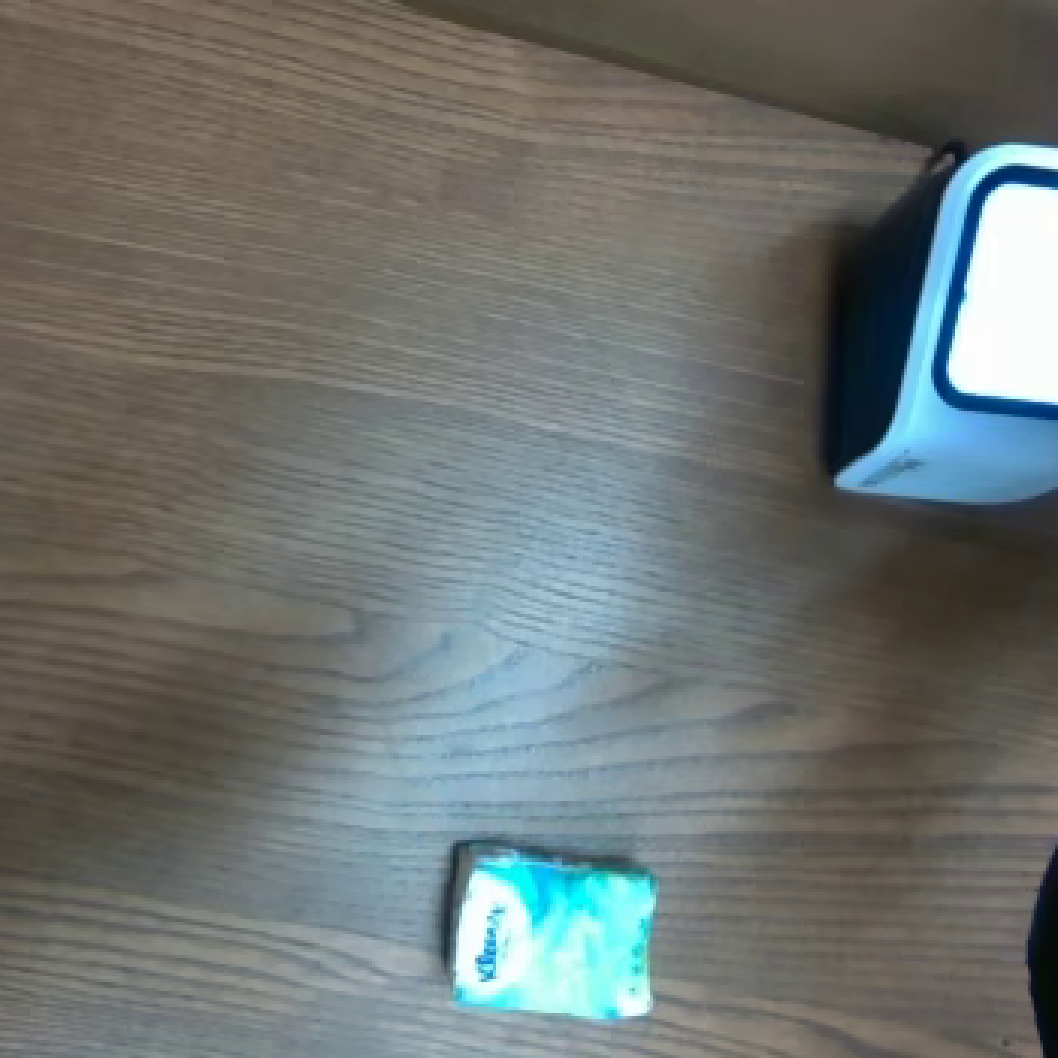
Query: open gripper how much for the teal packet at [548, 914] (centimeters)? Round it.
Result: About 7 cm.
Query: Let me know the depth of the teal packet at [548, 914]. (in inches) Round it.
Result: About 14 in.
